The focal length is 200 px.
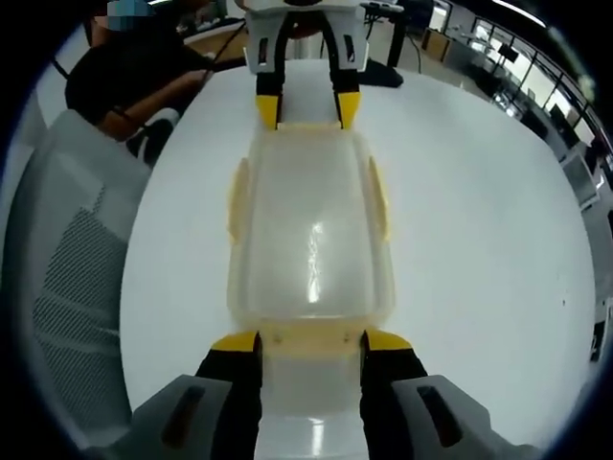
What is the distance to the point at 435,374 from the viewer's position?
4.15 inches

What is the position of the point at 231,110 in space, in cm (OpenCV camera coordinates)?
(-10.0, -16.1, 21.1)

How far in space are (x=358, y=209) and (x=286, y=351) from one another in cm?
11.1

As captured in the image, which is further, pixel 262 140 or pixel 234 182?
pixel 262 140

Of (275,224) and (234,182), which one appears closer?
(275,224)

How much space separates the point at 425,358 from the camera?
110 mm

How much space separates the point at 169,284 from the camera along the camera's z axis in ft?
0.436

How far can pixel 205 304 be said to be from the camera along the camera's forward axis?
12.8 cm

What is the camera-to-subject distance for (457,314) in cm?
12.1

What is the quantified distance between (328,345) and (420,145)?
21.5cm

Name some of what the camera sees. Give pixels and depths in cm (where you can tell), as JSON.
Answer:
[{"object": "latch", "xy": [310, 337], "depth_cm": 11.0}, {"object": "dark sleeve", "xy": [134, 81]}]

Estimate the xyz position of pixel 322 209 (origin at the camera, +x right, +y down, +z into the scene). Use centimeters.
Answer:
(0.9, -1.9, 14.4)

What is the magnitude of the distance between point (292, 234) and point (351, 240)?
0.041 m

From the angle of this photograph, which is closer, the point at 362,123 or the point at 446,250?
the point at 446,250

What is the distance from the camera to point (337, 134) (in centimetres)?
18.2

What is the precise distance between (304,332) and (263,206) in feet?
0.297

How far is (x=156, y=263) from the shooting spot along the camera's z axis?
0.456 ft

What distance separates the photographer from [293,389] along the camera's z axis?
0.107 meters
